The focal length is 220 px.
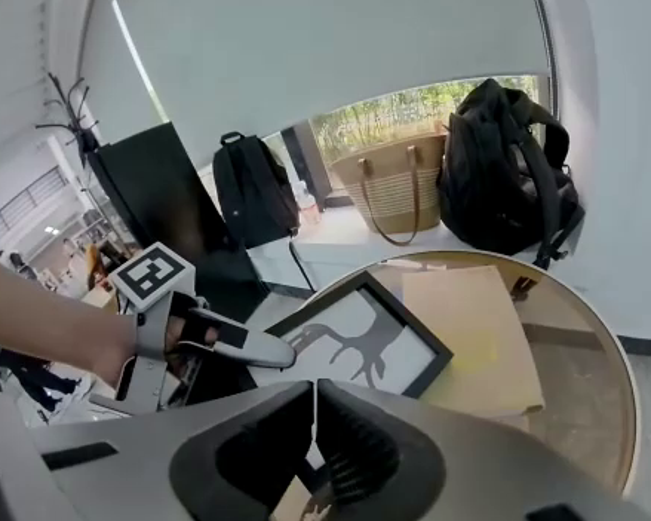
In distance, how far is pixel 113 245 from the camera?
229.1cm

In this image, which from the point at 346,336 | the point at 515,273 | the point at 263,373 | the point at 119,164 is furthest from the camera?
the point at 119,164

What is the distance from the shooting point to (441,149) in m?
0.553

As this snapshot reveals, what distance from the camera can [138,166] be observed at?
745 mm

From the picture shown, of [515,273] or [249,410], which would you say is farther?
[515,273]

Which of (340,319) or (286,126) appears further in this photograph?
(286,126)

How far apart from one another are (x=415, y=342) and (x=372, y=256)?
0.576 metres

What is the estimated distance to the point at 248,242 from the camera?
1.055 meters

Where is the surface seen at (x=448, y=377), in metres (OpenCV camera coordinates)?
(0.143, 0.133, 0.222)

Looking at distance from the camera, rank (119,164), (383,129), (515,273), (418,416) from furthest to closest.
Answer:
(383,129)
(119,164)
(515,273)
(418,416)

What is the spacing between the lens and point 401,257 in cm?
54.0

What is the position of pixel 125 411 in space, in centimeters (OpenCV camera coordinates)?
(-15.6, 11.8, 11.5)

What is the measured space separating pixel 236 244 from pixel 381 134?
0.921 metres

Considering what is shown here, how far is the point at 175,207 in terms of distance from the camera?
913 millimetres

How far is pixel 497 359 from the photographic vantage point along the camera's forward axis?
217 millimetres

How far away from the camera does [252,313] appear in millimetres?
1329

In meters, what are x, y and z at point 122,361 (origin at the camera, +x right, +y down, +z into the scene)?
(-0.179, 0.088, 0.142)

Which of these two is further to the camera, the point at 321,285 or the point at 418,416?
the point at 321,285

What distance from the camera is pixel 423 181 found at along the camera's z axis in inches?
24.11

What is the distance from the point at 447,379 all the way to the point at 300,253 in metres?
0.821

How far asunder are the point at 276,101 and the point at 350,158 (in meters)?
0.447

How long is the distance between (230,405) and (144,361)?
0.137 meters

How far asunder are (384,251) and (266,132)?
73.8 centimetres
